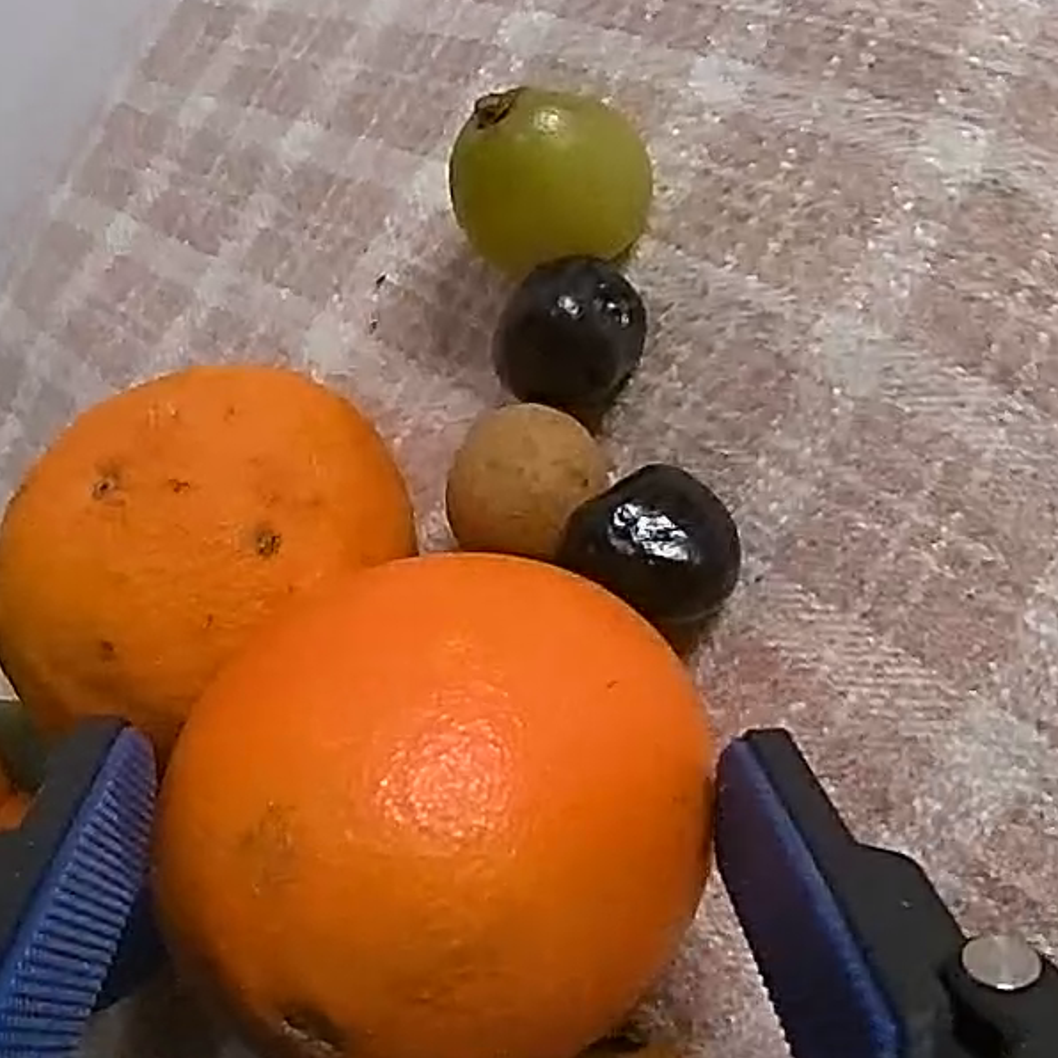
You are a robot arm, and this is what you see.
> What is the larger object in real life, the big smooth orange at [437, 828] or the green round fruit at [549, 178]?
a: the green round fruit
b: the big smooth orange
b
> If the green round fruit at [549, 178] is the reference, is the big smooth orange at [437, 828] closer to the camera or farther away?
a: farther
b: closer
b
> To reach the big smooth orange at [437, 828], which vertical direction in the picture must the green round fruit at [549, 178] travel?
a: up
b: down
b
